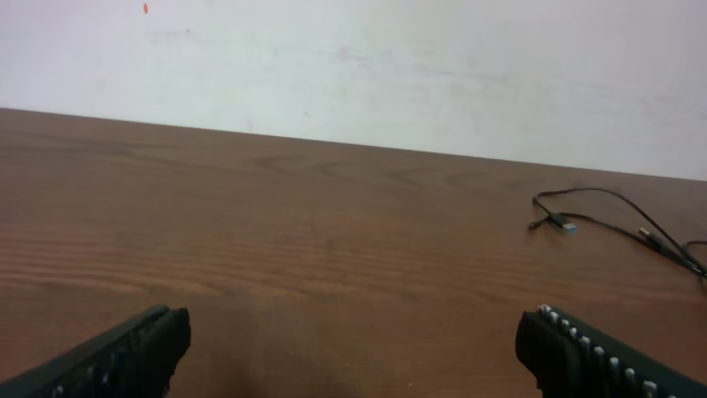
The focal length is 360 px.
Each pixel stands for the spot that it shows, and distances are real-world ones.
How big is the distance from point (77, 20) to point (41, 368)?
562 millimetres

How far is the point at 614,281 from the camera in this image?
0.41 metres

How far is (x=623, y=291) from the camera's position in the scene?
15.50 inches

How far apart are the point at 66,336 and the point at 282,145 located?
36.2 cm

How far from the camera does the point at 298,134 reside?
570mm

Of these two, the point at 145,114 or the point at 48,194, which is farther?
the point at 145,114

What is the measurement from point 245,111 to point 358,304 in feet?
1.19

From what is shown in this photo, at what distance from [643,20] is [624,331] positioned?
0.48 m

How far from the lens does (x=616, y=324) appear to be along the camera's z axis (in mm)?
347

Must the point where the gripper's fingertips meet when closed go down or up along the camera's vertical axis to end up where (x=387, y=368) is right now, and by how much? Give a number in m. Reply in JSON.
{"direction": "down", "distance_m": 0.092}

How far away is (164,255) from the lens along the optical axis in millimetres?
324

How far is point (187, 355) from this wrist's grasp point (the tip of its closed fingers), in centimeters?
20.8

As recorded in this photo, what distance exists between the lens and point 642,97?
60.7cm

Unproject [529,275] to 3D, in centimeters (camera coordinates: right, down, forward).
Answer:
(18.8, 8.2, 38.8)

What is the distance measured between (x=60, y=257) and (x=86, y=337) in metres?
0.10

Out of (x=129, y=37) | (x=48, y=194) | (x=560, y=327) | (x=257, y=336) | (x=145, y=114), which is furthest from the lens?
(x=145, y=114)

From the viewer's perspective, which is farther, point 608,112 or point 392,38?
point 608,112

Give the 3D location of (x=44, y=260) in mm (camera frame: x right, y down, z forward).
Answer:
(-262, 51, 298)

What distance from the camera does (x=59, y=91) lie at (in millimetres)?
499

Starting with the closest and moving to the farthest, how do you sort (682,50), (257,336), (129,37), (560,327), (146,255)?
1. (560,327)
2. (257,336)
3. (146,255)
4. (129,37)
5. (682,50)

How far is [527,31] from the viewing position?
53.1cm

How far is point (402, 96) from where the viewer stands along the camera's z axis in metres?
0.56

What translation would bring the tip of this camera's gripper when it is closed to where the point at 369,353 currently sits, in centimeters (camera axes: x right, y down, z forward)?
(1.1, 8.4, 18.1)

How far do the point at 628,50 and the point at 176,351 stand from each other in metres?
0.72

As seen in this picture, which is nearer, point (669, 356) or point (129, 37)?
point (669, 356)

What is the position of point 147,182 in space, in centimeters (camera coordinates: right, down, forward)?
(-24.3, -2.0, 41.4)

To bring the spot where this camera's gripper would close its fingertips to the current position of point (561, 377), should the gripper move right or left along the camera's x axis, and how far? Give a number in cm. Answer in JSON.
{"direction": "right", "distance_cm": 4.9}
